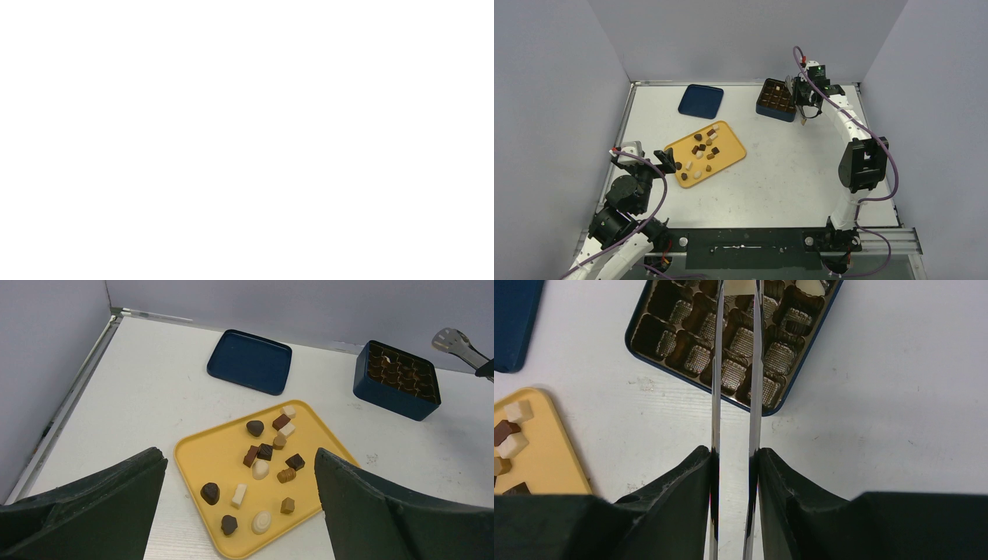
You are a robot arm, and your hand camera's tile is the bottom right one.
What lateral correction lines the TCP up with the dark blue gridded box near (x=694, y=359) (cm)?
It comes to 5 cm left.
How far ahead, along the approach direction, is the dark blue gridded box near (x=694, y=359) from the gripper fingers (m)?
The dark blue gridded box near (x=694, y=359): 0.18 m.
